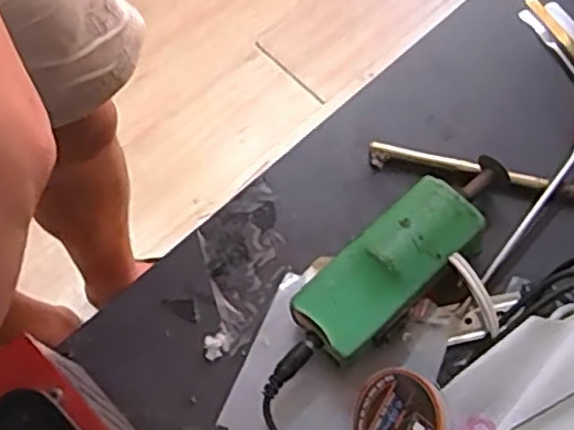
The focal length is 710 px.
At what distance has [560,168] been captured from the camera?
37.2 cm

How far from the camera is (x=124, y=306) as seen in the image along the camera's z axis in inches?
14.43

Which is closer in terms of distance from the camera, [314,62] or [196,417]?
[196,417]

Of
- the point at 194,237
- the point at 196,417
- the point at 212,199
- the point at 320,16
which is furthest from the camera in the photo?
the point at 320,16

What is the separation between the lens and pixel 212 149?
130.9 centimetres

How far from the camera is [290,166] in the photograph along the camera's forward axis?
0.390 meters

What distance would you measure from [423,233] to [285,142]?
989 millimetres

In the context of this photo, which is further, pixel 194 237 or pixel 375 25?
pixel 375 25

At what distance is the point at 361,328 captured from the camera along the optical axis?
1.061ft

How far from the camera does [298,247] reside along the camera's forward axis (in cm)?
37.4

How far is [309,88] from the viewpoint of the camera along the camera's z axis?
4.387 feet

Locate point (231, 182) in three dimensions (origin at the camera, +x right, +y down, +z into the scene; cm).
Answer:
(-9.8, -5.7, 128.6)

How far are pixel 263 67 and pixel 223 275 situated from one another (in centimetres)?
104.2

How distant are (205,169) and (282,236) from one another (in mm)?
935

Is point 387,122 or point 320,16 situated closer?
point 387,122

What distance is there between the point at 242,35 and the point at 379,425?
3.825 ft

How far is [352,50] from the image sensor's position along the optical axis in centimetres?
136.0

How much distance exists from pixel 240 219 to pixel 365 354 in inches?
3.92

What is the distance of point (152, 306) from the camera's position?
366 mm

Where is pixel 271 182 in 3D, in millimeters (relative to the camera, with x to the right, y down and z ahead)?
(-8, -17, 386)

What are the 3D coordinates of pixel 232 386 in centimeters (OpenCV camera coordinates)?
(-2.6, 8.2, 34.4)

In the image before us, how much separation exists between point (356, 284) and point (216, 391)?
0.086 metres

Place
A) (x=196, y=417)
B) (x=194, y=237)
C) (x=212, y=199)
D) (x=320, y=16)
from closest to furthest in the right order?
(x=196, y=417) → (x=194, y=237) → (x=212, y=199) → (x=320, y=16)
